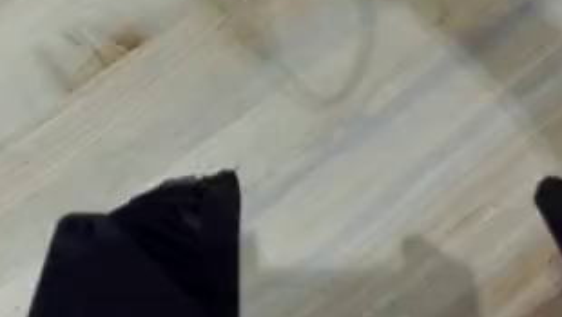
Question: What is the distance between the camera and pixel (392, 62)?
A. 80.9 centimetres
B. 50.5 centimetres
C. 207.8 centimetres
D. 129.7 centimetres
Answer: B.

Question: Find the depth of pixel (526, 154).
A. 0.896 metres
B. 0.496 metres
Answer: B.

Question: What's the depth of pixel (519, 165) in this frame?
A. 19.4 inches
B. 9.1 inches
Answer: A.

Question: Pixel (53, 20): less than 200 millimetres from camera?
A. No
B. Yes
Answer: A.

